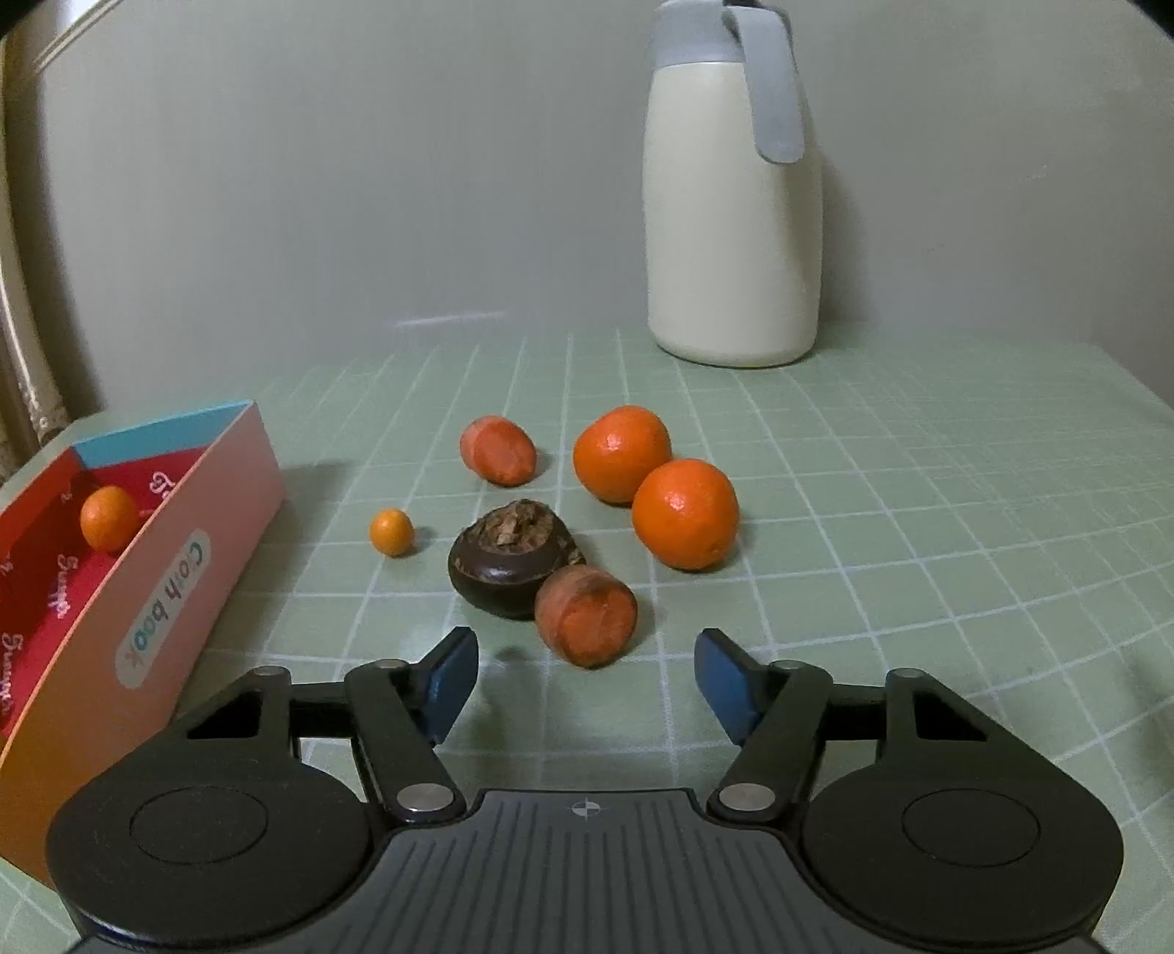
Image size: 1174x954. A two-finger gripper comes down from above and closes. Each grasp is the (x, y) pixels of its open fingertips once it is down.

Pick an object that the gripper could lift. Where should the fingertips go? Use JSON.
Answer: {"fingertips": [[390, 593], [400, 506]]}

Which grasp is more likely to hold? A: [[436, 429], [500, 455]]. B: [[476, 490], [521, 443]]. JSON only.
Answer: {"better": "B", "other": "finger_hits_object"}

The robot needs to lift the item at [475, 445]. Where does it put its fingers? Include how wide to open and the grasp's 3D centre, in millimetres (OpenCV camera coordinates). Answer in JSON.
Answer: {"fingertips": [[455, 454], [550, 479]], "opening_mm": 59, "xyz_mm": [-41, -20, 260]}

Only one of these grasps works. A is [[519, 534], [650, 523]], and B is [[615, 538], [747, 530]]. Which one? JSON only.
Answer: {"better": "B", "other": "finger_hits_object"}

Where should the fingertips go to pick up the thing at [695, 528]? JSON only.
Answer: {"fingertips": [[611, 511], [763, 580]]}

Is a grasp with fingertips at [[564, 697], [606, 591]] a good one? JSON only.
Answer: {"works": true}

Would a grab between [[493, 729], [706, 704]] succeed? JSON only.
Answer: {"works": false, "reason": "misses"}

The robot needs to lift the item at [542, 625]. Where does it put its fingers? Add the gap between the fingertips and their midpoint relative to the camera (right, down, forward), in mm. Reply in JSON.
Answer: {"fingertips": [[517, 672], [645, 596]], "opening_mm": 50, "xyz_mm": [0, 40, 171]}

